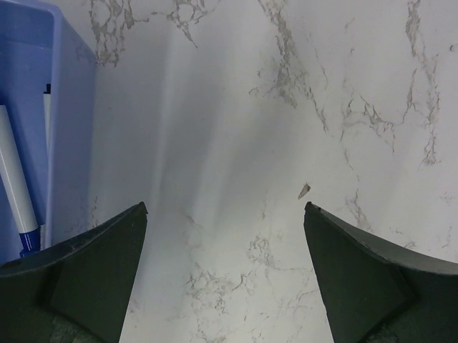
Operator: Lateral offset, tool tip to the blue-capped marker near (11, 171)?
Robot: Approximately 4.6 inches to the left.
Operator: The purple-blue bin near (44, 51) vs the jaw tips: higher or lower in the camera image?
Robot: In the camera image, the purple-blue bin near (44, 51) appears higher than the jaw tips.
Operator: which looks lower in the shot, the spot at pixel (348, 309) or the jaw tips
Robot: In the shot, the spot at pixel (348, 309) appears lower than the jaw tips.
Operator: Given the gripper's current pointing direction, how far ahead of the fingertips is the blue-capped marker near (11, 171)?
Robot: Something like 0.7 inches.
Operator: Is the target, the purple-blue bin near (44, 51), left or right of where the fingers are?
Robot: It's left for the purple-blue bin near (44, 51).
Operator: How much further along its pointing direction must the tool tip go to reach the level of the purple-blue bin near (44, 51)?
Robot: The purple-blue bin near (44, 51): 2.4 inches.
